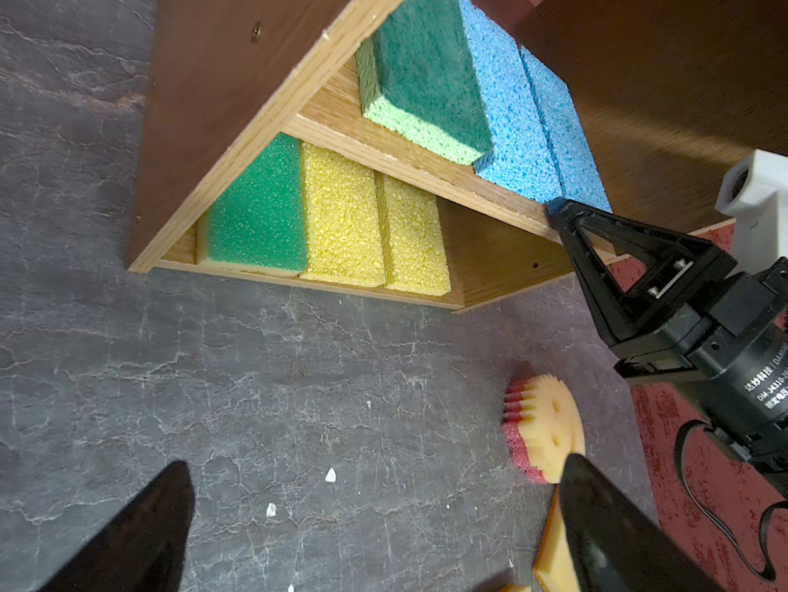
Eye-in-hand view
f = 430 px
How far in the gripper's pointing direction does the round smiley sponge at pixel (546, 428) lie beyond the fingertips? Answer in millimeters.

246

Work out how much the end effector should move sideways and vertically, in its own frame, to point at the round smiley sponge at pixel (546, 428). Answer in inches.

7.0 to the right / 10.7 down

